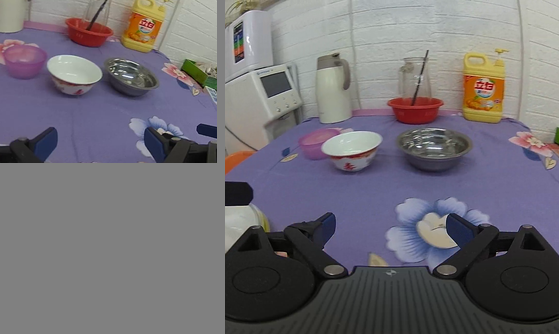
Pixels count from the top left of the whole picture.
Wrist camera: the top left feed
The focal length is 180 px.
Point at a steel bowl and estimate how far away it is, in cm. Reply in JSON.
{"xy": [131, 76], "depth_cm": 46.8}
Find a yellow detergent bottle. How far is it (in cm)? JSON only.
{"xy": [144, 25], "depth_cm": 69.3}
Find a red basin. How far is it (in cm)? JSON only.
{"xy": [90, 33], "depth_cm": 56.0}
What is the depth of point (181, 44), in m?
0.940
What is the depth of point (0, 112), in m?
0.255
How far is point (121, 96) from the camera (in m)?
0.413
